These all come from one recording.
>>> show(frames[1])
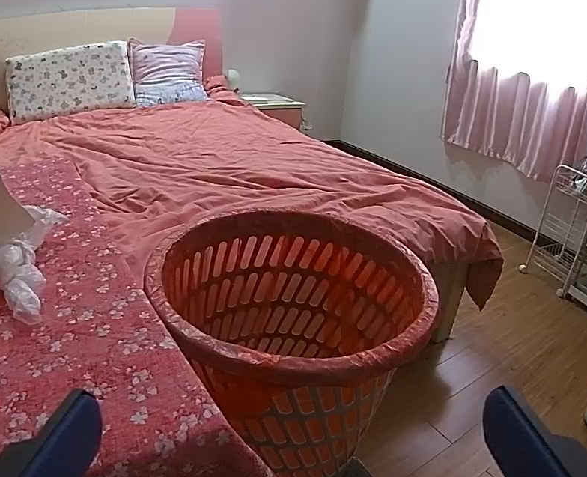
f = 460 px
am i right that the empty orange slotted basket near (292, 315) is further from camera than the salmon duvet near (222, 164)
no
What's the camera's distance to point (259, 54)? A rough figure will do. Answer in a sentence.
Point (259, 54) sits about 3.0 m away.
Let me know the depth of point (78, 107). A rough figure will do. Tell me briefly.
2.1 m from the camera.
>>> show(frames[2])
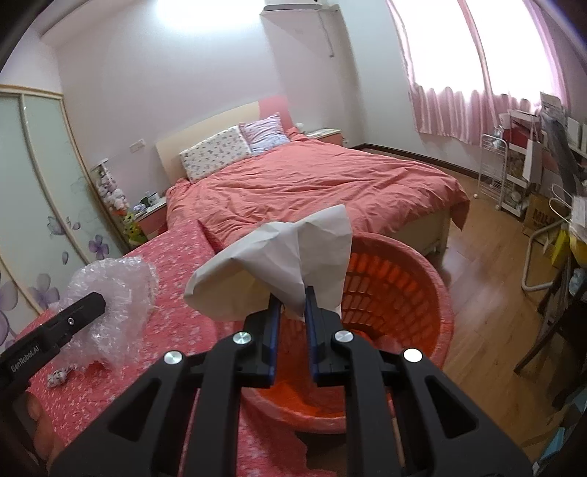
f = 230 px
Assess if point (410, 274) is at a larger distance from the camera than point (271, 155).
no
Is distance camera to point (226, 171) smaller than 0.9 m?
no
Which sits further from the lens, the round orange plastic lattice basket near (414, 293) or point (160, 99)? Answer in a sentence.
Point (160, 99) is further away.
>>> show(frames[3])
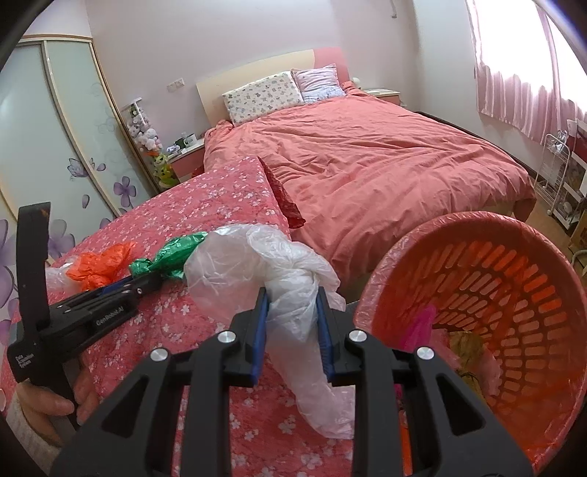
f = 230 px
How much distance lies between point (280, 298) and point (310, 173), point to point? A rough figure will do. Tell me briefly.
Approximately 0.8 m.
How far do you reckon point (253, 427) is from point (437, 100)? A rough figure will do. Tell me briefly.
Around 3.2 m, point to point.
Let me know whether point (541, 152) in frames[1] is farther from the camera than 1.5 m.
yes
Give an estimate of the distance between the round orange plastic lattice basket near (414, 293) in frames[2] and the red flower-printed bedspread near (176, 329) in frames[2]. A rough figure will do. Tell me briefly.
approx 0.3 m
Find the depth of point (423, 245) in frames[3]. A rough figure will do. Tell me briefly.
0.2 m from the camera.
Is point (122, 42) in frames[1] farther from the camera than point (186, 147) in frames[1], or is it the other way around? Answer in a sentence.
Point (122, 42) in frames[1] is farther.
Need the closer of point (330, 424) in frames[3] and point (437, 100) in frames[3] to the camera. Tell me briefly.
Should be point (330, 424) in frames[3].
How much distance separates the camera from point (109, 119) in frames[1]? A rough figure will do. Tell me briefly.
Roughly 2.0 m.
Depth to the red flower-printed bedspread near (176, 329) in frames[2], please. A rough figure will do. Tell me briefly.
Somewhere near 0.3 m.
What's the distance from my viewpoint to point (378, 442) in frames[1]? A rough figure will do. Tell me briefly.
Around 1.1 m.
